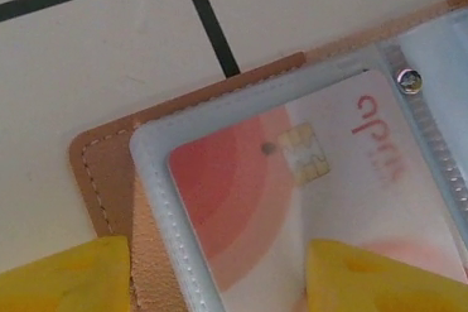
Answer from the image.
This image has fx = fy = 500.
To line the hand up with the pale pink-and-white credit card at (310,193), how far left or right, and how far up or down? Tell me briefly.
Go 0.020 m to the right and 0.006 m up.
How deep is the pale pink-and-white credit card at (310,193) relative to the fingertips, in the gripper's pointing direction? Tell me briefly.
0.013 m along the approach axis.
